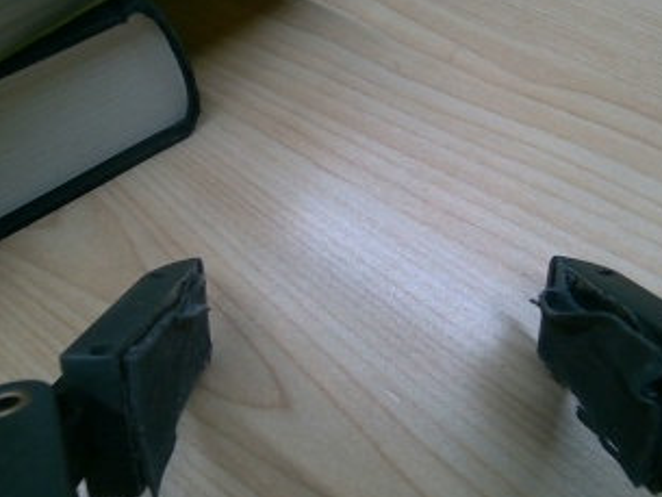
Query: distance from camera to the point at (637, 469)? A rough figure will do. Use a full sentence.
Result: From where the picture was taken, the point at (637, 469) is about 7 centimeters away.
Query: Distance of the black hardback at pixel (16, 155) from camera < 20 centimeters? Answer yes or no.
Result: yes
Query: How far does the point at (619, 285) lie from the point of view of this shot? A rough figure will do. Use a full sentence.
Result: The distance from the camera to the point at (619, 285) is 8 centimeters.
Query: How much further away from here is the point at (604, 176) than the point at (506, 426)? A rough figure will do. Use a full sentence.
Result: Along the viewing axis, the point at (604, 176) lies beyond the point at (506, 426) by 3 centimeters.
